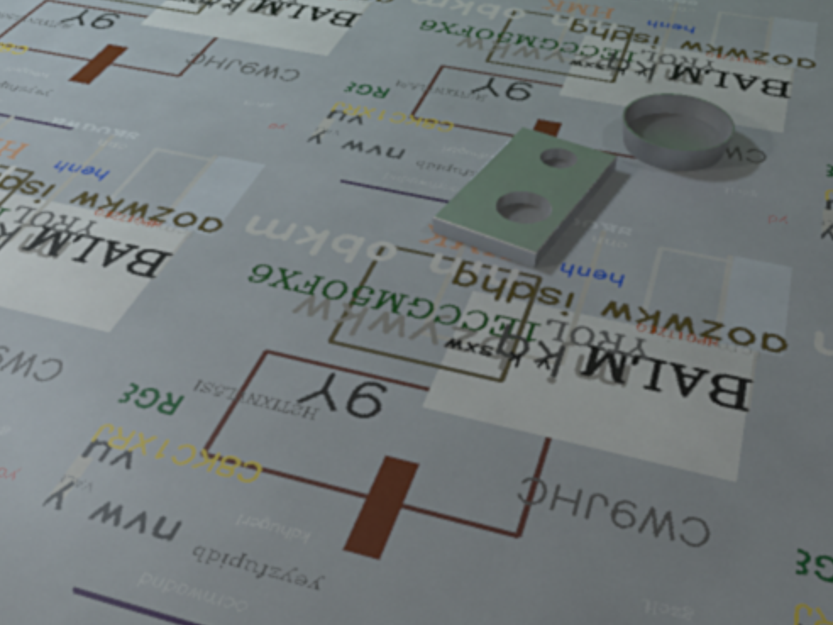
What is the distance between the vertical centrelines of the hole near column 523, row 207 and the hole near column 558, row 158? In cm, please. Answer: 4.8
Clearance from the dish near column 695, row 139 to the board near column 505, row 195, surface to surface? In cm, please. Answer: 1.5
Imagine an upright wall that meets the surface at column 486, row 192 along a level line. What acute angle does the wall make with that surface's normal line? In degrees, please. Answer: 0
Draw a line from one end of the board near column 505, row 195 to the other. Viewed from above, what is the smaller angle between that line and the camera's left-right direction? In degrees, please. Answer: 60
